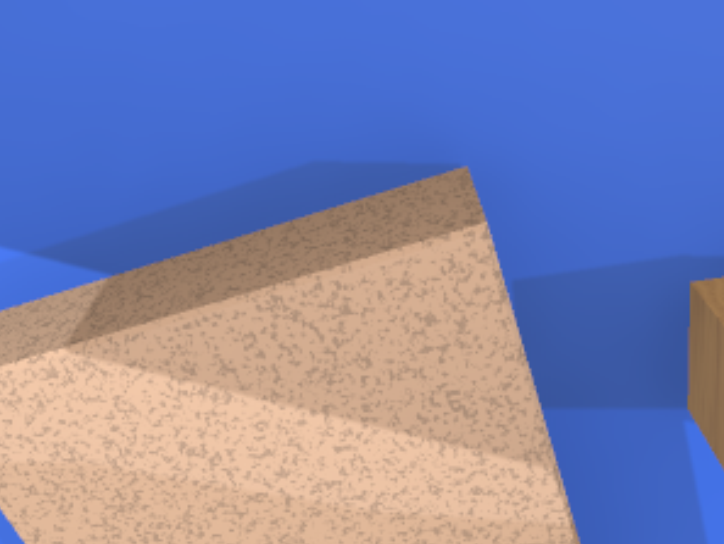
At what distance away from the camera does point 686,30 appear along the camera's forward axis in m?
0.110

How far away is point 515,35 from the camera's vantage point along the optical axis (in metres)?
0.110

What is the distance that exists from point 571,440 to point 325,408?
2.13 inches

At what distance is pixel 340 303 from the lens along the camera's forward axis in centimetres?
10.6

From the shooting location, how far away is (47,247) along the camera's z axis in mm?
126

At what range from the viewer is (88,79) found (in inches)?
4.43

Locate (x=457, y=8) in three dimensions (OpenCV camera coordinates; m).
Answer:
(0.013, -0.036, 0.108)

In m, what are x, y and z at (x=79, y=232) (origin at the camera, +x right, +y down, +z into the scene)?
(-0.045, -0.006, 0.124)

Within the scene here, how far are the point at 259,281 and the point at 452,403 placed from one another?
33mm

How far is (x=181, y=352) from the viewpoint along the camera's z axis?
110 mm

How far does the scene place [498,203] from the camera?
12.3 cm

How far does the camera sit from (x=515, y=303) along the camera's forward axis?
131 millimetres

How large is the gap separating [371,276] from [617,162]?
0.044 metres
